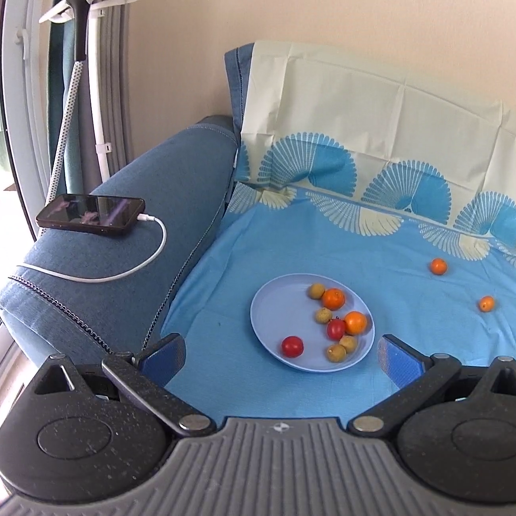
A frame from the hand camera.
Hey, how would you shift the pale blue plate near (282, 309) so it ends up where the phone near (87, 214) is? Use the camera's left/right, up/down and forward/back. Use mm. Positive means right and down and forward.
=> (-251, -135, -148)
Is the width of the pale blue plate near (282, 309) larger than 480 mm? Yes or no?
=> No.
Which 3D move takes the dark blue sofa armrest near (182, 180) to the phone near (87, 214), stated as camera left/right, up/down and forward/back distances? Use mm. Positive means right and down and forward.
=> (-77, +83, -163)
